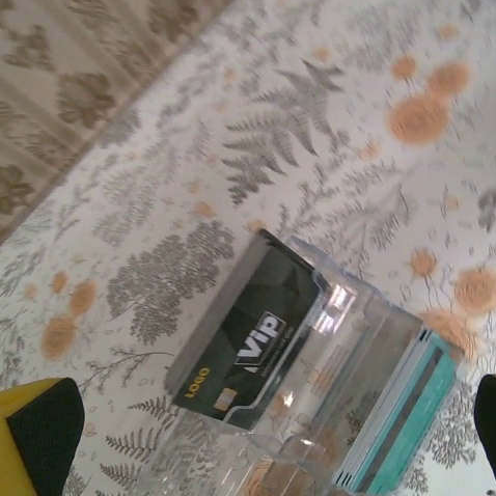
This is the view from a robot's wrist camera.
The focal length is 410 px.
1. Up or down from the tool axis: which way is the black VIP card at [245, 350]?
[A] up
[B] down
B
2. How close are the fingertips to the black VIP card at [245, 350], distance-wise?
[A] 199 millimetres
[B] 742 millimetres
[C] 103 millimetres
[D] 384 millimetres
C
